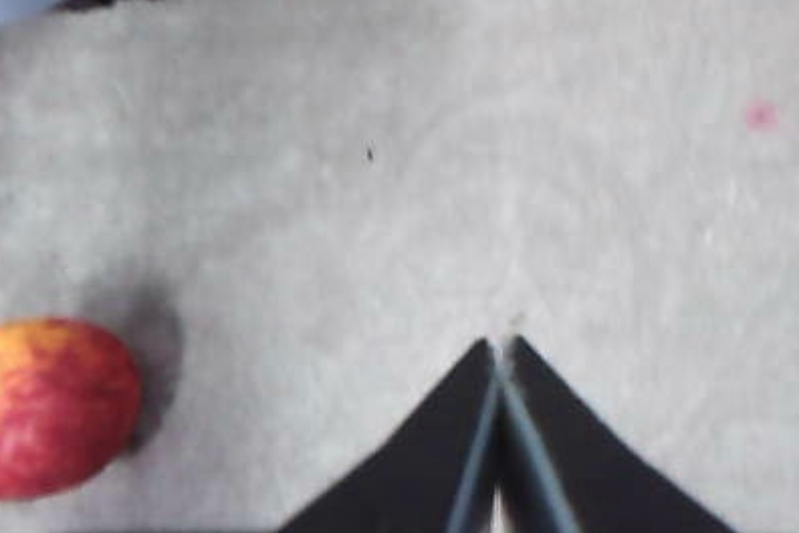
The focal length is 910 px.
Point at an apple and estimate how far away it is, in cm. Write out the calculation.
Location: (39, 406)
Edges: (42, 317), (42, 497)
Size in the image = 497 - 317 = 180 px
True size ≈ 7.2 cm
Depth = focal length * true size / size in the image = 910 * 7.2 / 180 = 36.4 cm
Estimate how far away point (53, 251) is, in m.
0.450
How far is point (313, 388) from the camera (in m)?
0.375
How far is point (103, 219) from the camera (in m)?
0.439
